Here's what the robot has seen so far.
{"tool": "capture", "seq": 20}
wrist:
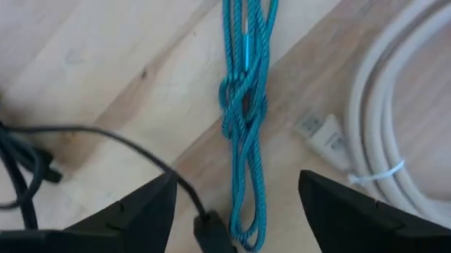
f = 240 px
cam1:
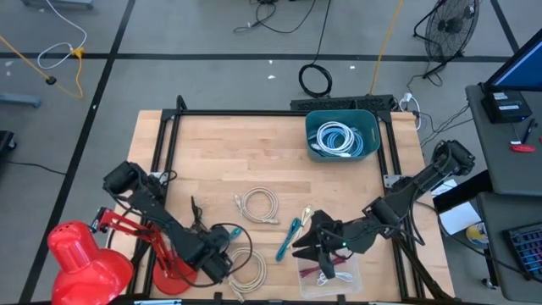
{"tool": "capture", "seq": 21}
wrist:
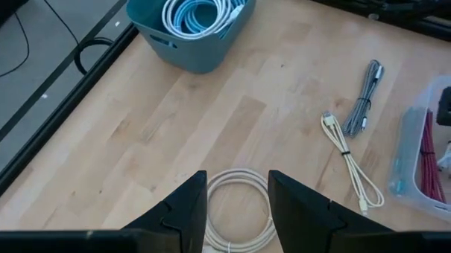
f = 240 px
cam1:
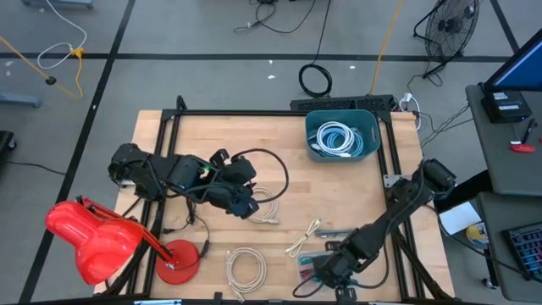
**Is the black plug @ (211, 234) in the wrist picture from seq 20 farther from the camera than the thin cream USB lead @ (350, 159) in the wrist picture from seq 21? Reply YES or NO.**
NO

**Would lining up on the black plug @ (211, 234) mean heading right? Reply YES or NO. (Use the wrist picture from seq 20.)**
NO

